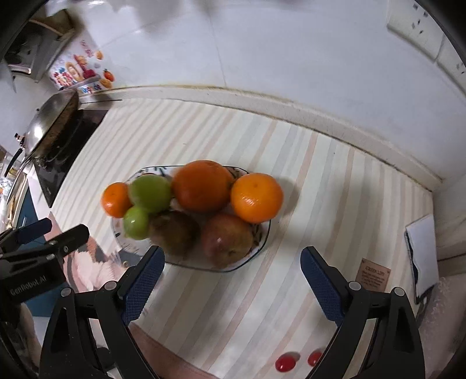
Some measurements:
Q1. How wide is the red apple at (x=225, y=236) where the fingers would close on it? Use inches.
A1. 2.5 inches

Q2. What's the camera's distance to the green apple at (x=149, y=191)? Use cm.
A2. 21.3 centimeters

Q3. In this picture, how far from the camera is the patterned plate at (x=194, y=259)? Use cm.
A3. 24.1 centimeters

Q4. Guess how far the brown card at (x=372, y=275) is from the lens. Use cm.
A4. 20.5 centimeters

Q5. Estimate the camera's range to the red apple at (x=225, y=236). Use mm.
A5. 201 millimeters

